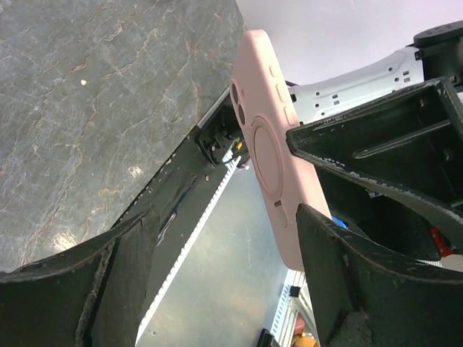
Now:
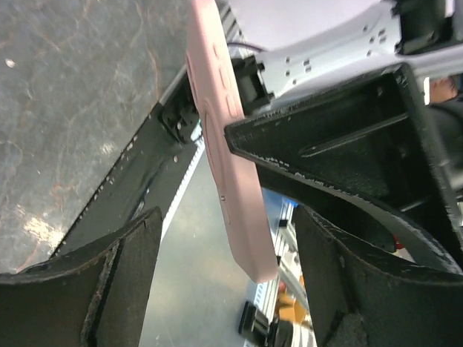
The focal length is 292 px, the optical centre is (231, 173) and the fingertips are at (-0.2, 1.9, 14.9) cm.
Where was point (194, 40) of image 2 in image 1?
[246, 65]
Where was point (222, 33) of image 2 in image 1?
[276, 59]
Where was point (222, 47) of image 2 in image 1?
[277, 69]
